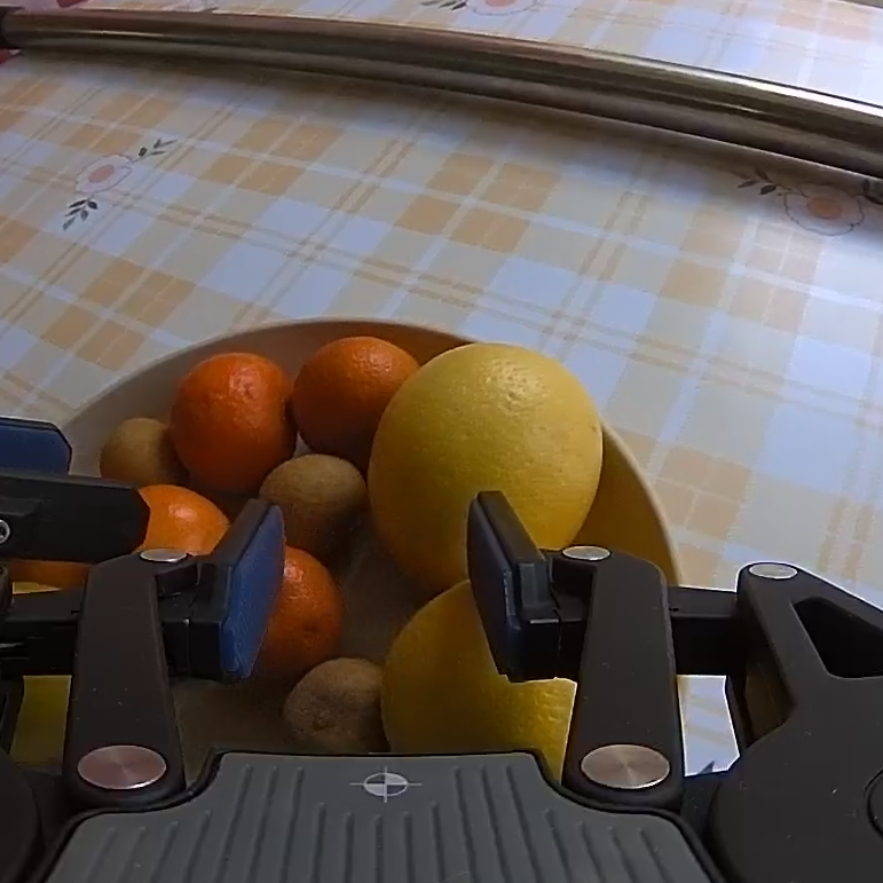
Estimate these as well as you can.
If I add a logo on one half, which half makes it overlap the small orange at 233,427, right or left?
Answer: Left
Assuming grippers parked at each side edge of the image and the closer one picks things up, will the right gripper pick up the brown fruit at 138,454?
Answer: No
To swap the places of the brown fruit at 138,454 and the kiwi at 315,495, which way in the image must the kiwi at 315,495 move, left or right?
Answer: Left
